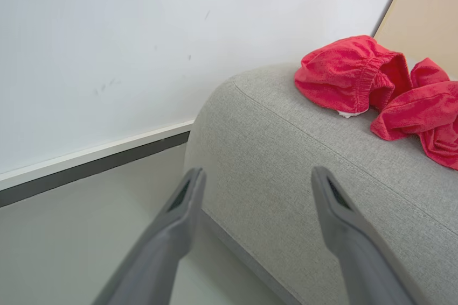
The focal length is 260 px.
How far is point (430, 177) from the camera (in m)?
0.300
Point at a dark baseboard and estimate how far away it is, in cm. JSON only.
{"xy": [68, 177], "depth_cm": 52.9}
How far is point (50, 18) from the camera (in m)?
0.362
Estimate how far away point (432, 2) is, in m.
1.084
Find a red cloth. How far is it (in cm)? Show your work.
Pixel: (353, 75)
Edge pixels: (299, 89), (406, 63)
Size in the image = √((406 - 299)² + (89 - 63)²) = 110 px
Real size ≈ 14.0 cm
Distance = focal length × real size / size in the image = 260 × 14.0 / 110 = 33.1 cm
